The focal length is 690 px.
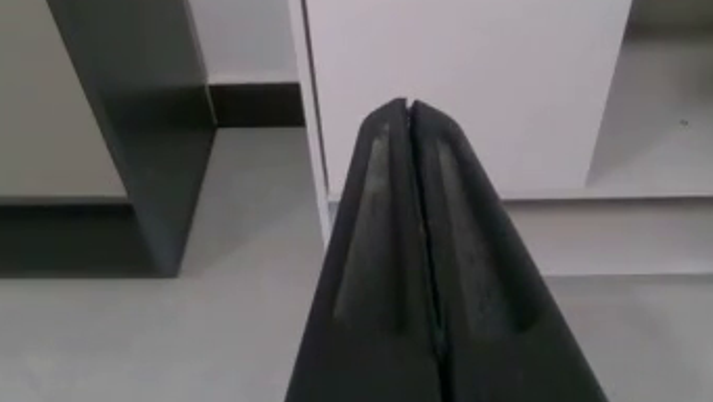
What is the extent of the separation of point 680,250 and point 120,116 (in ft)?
1.88

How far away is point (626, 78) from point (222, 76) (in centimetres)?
47.4

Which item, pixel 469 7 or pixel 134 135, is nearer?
pixel 469 7

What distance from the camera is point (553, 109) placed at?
0.56 metres

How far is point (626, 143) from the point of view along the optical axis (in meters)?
0.66

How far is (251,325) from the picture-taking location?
70.8 cm

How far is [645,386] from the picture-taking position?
25.48 inches

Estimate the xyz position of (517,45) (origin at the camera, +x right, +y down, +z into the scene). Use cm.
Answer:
(12.3, -11.9, 51.5)

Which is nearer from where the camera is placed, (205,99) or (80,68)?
(80,68)

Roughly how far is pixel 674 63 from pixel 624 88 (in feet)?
0.23

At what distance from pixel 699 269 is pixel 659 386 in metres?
0.13

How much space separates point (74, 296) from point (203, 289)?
141mm

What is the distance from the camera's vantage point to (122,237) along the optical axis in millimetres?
749

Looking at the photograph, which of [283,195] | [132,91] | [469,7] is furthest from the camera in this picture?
[283,195]

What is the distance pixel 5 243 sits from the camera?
76.2 centimetres

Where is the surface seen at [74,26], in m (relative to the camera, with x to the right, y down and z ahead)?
(-0.221, -0.137, 0.524)

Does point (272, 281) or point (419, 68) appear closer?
point (419, 68)

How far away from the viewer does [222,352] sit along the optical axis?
690 mm

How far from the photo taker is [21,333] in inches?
28.13

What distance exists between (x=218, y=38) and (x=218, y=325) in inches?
13.35

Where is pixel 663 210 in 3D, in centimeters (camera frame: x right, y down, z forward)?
(32.9, 0.9, 73.4)

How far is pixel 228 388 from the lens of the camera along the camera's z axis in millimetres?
664

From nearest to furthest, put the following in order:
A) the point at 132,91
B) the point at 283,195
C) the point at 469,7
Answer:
the point at 469,7, the point at 132,91, the point at 283,195
